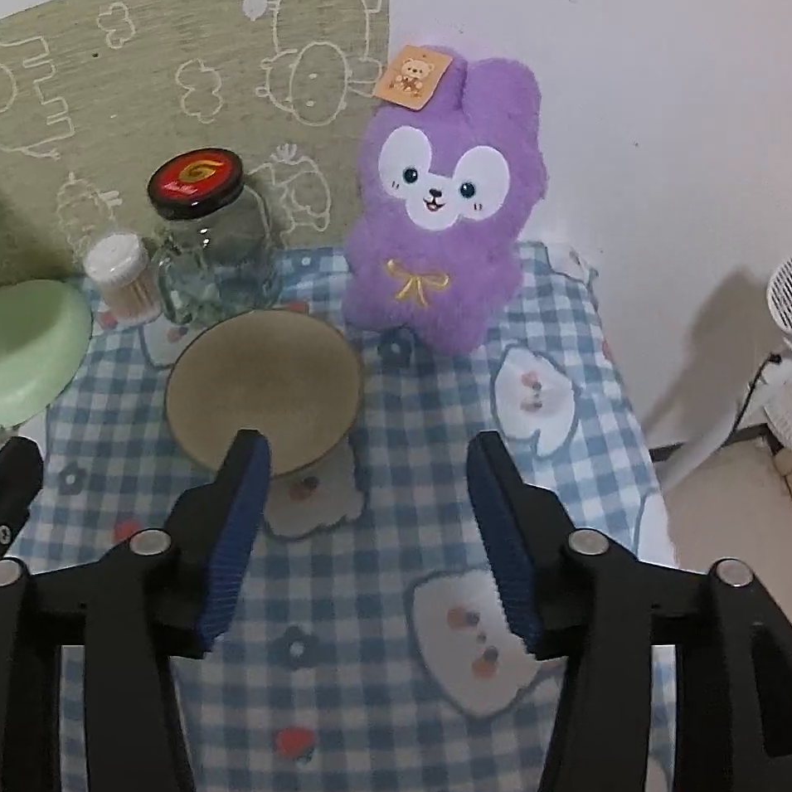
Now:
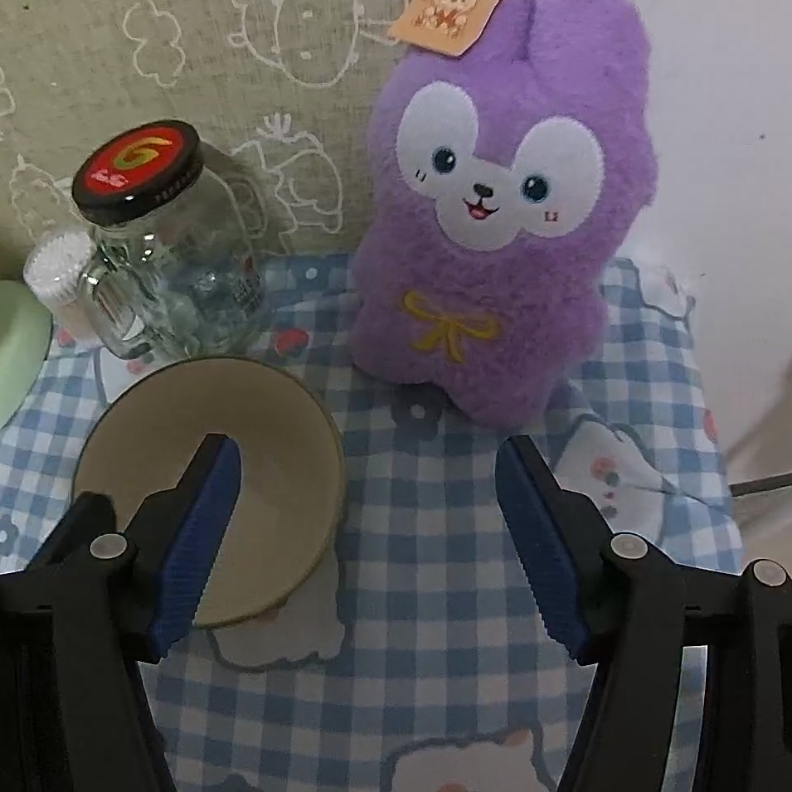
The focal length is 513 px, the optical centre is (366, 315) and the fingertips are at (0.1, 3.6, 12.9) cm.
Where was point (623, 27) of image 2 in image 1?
[521, 86]
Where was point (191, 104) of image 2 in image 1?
[223, 136]
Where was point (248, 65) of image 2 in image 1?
[268, 109]
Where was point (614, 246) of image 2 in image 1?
[520, 224]
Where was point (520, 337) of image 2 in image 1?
[463, 285]
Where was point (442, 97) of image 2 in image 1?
[408, 135]
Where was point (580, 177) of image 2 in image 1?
[495, 182]
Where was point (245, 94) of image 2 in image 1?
[265, 129]
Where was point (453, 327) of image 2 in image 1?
[419, 281]
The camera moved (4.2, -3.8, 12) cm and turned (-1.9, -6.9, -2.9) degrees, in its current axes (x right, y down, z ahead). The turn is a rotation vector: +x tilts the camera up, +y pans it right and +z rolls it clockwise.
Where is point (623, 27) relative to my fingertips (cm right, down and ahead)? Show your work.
In image 1: (521, 86)
Lens distortion: too large to triangulate
Depth ≈ 17.0 cm
Right of the camera ≈ 10.8 cm
Down from the camera ≈ -12.1 cm
Offset = (right, down, depth) − fingertips = (10.8, -12.1, 17.0) − (0.1, 3.6, 12.9) = (10.7, -15.7, 4.1) cm
Between the fingers? no
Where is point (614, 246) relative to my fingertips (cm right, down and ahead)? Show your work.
In image 1: (520, 224)
Lens distortion: significant, but it mostly cancels in the depth
Without the rotation = (520, 224) rotated by (1.9, 6.9, 2.9) degrees = (597, 212)
Disparity in y = 212 − 246 = -34 px
Pixels from centre = 212 − 315 = -103 px
Depth = (focal length × move down − pixels from centre × move ahead) / disparity = (513 × (-3.8) − (-103) × 12) / (-34) = (-1949.4 − (-1236)) / (-34) = -713.4 / (-34) = 21.0 cm
Right of the camera ≈ 11.2 cm
Down from the camera ≈ -3.1 cm
Offset = (right, down, depth) − fingertips = (11.2, -3.1, 21.0) − (0.1, 3.6, 12.9) = (11.1, -6.7, 8.1) cm
Between the fingers? no
